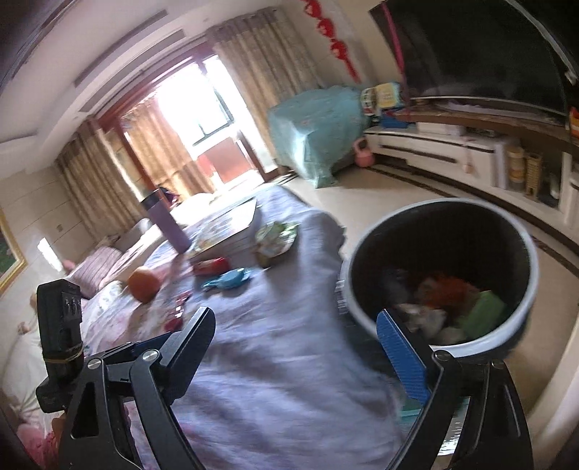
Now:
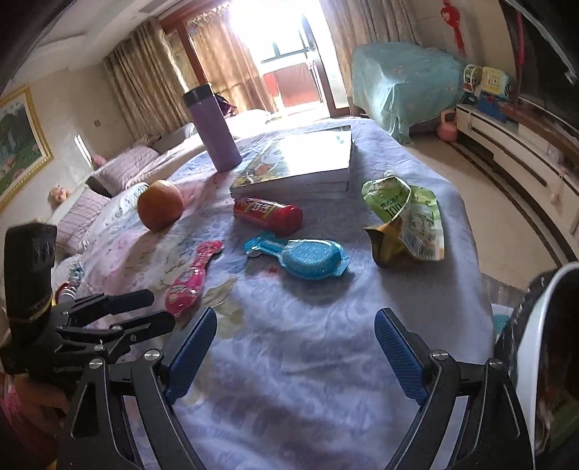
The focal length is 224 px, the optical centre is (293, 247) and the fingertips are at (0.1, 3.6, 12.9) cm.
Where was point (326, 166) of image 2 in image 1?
[237, 230]
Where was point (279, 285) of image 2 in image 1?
[221, 296]
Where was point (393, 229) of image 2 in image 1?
[258, 249]
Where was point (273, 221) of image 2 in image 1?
[213, 269]
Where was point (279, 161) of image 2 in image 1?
[213, 235]
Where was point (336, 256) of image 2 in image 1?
[242, 272]
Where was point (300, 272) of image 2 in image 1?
[228, 285]
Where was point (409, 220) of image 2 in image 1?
[272, 242]
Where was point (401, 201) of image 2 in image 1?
[265, 234]
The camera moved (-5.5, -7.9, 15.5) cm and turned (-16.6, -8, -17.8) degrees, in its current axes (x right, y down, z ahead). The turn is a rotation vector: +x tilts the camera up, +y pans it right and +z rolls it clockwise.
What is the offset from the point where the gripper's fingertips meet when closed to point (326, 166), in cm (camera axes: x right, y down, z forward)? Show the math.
Match in image 1: (237, 230)
Lens distortion: too large to triangulate
Estimated depth ≈ 24.6 cm
Right of the camera ≈ 3.9 cm
Down from the camera ≈ -9.4 cm
From the fingertips = (right, down, depth) - fingertips = (3.9, -9.4, 24.6) - (0.1, 3.6, 12.9) = (3.8, -13.0, 11.7) cm
Would closing now pinch that exact spot? no
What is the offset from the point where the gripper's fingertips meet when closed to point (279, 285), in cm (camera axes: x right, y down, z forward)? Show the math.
Match in image 1: (221, 296)
Lens distortion: small
With the camera's turn undone = (221, 296) rotated by (16.6, 8, 17.8) degrees = (253, 212)
Shift in y = 212 - 285 = -73 px
Pixels from centre = 212 - 247 = -35 px
Depth = (focal length * move down - pixels from centre * move ahead) / shift = (224 * (-7.9) - (-35) * 15.5) / (-73) = (-1769.6 - (-542.5)) / (-73) = -1227.1 / (-73) = 16.8 cm
Right of the camera = (x - centre x) * depth / focal length = (279 - 293) * 16.8 / 224 = -1.1 cm
Down from the camera = (y - centre y) * depth / focal length = (285 - 247) * 16.8 / 224 = 2.9 cm
From the fingertips = (right, down, depth) - fingertips = (-1.1, 2.9, 16.8) - (0.1, 3.6, 12.9) = (-1.2, -0.7, 3.9) cm
Would closing now pinch that exact spot? no
